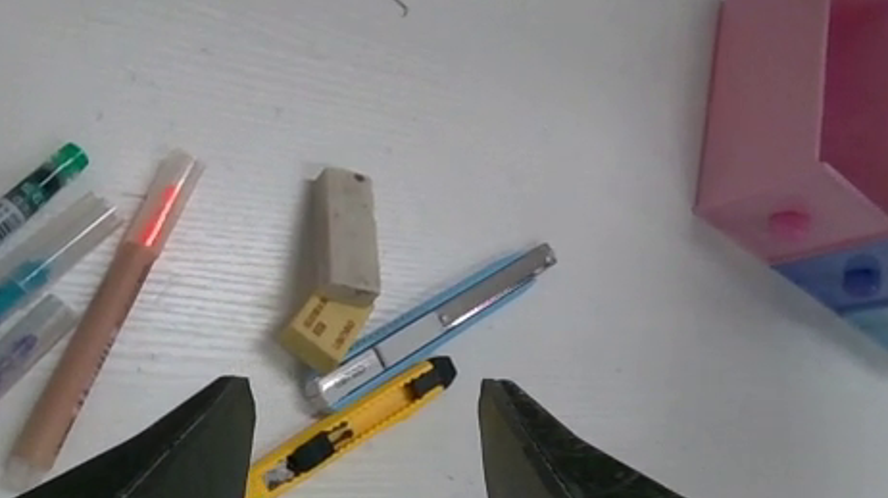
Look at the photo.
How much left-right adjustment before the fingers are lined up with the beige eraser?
1.4 cm left.
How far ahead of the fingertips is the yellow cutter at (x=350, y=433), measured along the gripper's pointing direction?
5.9 cm.
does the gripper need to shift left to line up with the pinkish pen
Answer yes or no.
Yes.
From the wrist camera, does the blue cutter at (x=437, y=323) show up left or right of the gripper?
Right.
